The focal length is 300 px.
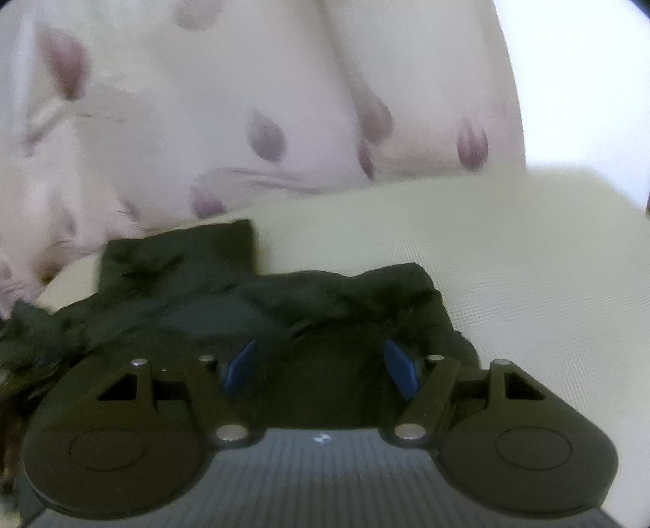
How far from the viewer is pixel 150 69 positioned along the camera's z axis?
0.322m

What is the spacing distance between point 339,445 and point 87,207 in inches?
28.21

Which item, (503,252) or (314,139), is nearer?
(503,252)

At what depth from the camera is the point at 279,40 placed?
0.321 metres

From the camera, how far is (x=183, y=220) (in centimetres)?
51.8

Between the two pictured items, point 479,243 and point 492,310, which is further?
point 479,243

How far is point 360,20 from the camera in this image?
27.1 cm

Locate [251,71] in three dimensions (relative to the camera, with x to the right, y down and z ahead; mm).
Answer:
(-101, -289, 352)

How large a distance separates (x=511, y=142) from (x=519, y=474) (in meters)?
0.502

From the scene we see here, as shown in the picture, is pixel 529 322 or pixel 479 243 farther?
pixel 479 243

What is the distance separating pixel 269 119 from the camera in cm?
40.2

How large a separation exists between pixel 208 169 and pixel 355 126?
24.8 centimetres

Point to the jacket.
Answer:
(244, 301)

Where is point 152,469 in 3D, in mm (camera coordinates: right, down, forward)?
(-31, 36, 40)

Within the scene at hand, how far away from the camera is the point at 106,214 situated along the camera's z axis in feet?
1.709

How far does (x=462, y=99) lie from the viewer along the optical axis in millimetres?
345

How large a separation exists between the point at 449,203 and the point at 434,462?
372 mm

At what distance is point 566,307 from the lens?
0.200 m
